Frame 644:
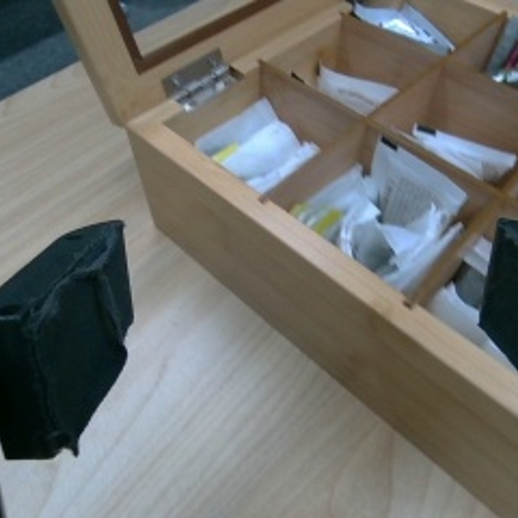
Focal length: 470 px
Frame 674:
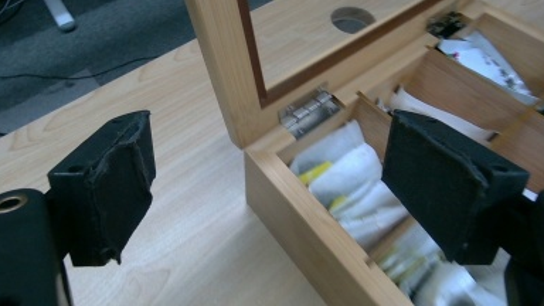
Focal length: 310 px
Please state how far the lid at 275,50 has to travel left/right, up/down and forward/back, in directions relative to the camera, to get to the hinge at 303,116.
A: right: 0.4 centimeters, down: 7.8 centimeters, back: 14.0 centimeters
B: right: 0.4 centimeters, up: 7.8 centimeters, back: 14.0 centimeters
A
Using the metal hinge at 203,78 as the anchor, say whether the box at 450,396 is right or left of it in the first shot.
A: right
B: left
A
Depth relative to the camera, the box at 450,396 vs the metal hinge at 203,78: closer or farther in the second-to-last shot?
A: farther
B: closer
B
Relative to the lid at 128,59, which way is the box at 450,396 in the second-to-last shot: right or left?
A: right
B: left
A
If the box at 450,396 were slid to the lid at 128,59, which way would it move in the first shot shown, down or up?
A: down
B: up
B
